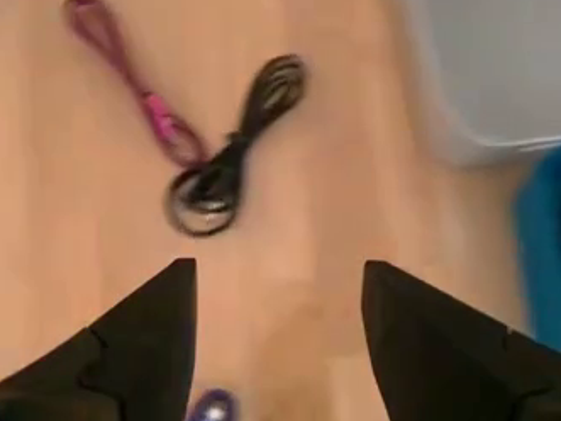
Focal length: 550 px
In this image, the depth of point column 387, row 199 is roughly 36.0 centimeters.
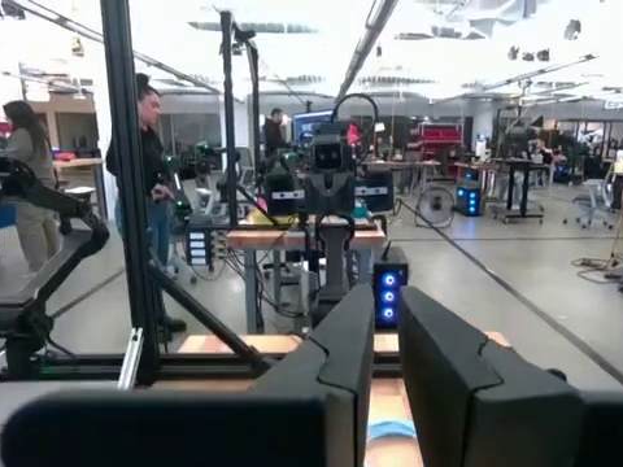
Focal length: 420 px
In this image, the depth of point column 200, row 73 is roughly 492.1 centimeters.
